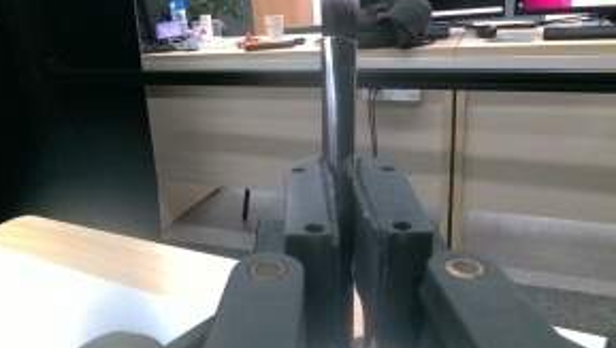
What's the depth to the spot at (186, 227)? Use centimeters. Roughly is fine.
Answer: 201 cm
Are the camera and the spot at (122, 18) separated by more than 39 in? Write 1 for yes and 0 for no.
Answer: 1
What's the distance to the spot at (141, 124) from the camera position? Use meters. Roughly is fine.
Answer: 1.34 m
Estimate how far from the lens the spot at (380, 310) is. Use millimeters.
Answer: 81 mm
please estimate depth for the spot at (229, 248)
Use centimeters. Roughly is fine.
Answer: 183 cm
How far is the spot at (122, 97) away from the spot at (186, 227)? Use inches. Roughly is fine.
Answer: 32 in
